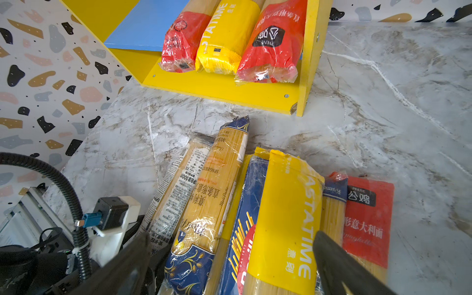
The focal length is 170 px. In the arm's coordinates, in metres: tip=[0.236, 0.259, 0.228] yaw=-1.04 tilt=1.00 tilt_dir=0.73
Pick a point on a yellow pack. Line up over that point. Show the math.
Yellow pack: pixel (227, 34)
Where the gripper would land: (262, 240)
Error right in the image ≈ -0.014 m
Error up in the image ≈ 0.246 m
Image right, in the arm's axes = (cos(yaw), sin(yaw)) = (cos(-1.04), sin(-1.04)) = (0.506, -0.862)
Image up, in the arm's axes = (-sin(yaw), cos(yaw)) = (0.862, 0.506)
Move = error right * image right + error up * image up = -0.014 * (0.506, -0.862) + 0.246 * (0.862, 0.506) = (0.205, 0.137) m
Goal = tip + move = (0.236, 0.259) + (0.205, 0.137) = (0.441, 0.396) m
Distance to move = sqrt(0.205^2 + 0.137^2) = 0.247 m
Lined up to begin with (within 0.02 m)? 0.247 >= 0.02, so no
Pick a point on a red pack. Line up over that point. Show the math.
Red pack: pixel (367, 219)
Where the gripper would land: (262, 240)
Error right in the image ≈ 0.136 m
Error up in the image ≈ 0.022 m
Image right, in the arm's axes = (cos(yaw), sin(yaw)) = (cos(-1.04), sin(-1.04)) = (0.506, -0.862)
Image up, in the arm's axes = (-sin(yaw), cos(yaw)) = (0.862, 0.506)
Move = error right * image right + error up * image up = 0.136 * (0.506, -0.862) + 0.022 * (0.862, 0.506) = (0.088, -0.106) m
Goal = tip + move = (0.236, 0.259) + (0.088, -0.106) = (0.324, 0.153) m
Distance to move = sqrt(0.088^2 + (-0.106)^2) = 0.138 m
Lined up to begin with (within 0.02 m)? 0.138 >= 0.02, so no
